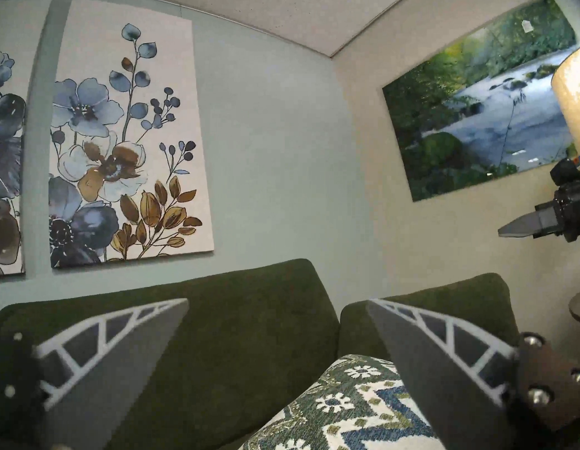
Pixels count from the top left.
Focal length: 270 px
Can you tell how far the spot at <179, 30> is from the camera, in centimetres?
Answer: The camera sees the spot at <179, 30> at a depth of 123.1 cm.
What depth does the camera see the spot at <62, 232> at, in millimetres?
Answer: From the viewpoint of this photo, the spot at <62, 232> is 813 mm away.
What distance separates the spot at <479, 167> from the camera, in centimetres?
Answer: The spot at <479, 167> lies at roughly 138.2 cm from the camera.
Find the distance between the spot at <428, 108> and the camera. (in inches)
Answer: The spot at <428, 108> appears at a camera distance of 61.5 in.
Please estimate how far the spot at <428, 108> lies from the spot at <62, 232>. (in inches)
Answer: The spot at <428, 108> and the spot at <62, 232> are 75.9 in apart.
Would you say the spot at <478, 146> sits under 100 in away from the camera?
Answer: yes
